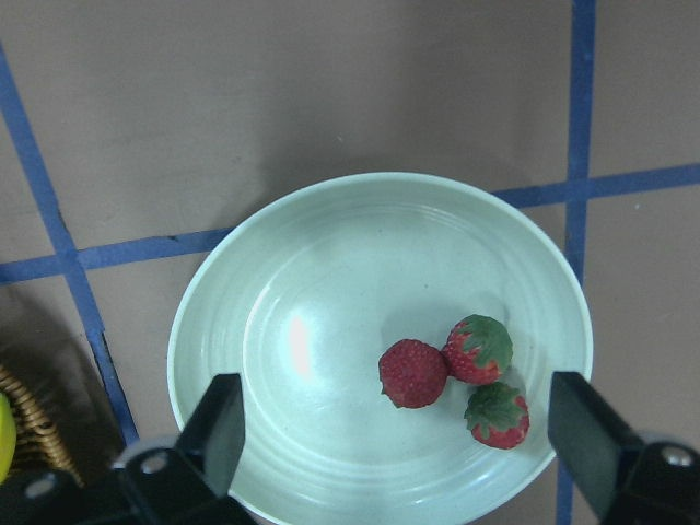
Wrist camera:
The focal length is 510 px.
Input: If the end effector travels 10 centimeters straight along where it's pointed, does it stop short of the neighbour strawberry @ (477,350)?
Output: nope
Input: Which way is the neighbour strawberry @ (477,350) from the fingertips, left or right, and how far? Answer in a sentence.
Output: The horizontal offset in the image from the tool tip to the neighbour strawberry @ (477,350) is 1.6 inches right.
